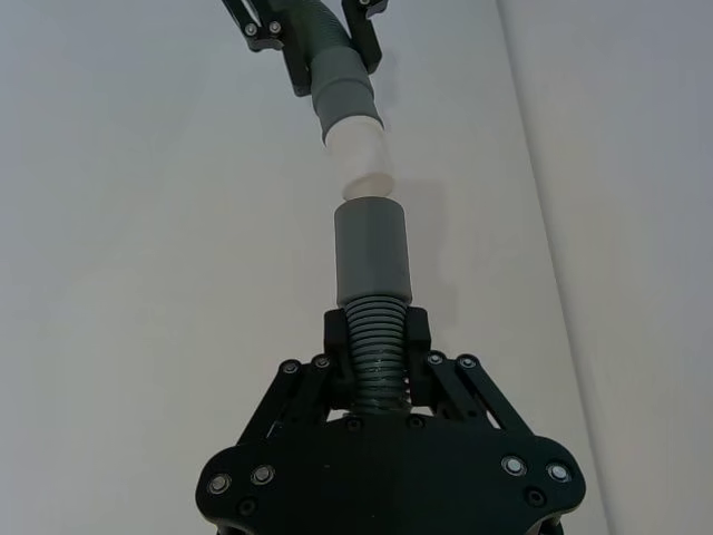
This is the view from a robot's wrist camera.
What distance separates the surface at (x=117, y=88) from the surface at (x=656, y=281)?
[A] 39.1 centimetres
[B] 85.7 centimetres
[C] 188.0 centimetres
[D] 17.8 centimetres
A

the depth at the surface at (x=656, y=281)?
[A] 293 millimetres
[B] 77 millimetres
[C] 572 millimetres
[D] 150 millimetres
A

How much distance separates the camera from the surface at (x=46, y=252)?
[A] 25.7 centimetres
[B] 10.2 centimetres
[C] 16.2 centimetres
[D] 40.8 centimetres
A

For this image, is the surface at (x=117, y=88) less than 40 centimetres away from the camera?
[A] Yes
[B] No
A

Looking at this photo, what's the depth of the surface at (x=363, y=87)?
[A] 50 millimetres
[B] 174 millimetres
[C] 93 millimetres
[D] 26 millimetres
B

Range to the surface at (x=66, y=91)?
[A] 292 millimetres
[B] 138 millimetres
A

